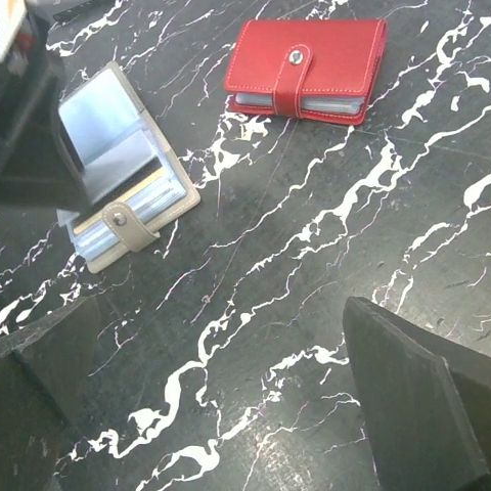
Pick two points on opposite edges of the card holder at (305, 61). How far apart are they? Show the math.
True span ≈ 10.6 cm
Edges: (232, 57), (377, 73)
Span in the image = sqrt((377 - 232)^2 + (73 - 57)^2) = 146 px
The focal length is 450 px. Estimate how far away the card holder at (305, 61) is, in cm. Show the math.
Depth = focal length * true span / span in the image = 450 * 10.6 / 146 = 32.7 cm
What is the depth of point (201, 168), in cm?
34.6
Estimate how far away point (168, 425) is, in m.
0.294
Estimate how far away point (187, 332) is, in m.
0.309
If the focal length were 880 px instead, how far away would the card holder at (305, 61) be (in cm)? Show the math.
Depth = focal length * true span / span in the image = 880 * 10.6 / 146 = 63.9 cm
